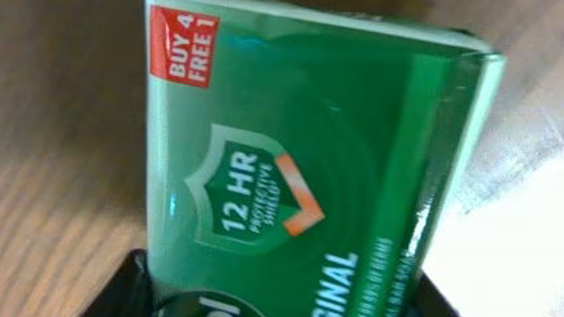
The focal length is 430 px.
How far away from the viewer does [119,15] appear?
0.093m

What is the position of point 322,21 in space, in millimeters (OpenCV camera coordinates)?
(5, -17, 53)

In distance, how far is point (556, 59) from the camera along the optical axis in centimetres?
8.6

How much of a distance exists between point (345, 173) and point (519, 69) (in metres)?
0.054

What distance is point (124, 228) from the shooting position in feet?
0.378

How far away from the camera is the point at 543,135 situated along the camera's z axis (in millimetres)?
92

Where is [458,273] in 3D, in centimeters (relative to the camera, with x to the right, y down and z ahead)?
(4.3, 2.8, 10.8)

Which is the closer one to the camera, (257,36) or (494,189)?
(257,36)

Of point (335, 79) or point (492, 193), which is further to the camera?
point (492, 193)

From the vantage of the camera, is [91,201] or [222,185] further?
[91,201]

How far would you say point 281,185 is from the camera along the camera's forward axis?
0.060 meters

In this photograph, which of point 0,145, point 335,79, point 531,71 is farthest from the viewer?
point 0,145

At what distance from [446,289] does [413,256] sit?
0.055 m

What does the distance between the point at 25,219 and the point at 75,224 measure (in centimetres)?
1.5

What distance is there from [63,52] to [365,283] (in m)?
0.084

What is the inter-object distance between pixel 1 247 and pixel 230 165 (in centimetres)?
9.9

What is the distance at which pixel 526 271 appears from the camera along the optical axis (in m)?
0.105

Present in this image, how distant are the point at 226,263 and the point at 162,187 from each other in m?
0.015

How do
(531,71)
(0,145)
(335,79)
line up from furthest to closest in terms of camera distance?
(0,145) → (531,71) → (335,79)

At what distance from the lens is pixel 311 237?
0.204 feet

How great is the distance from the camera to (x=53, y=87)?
0.334 ft

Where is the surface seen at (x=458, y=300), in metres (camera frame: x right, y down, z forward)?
(0.044, 0.035, 0.111)

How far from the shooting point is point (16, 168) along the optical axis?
4.42 inches
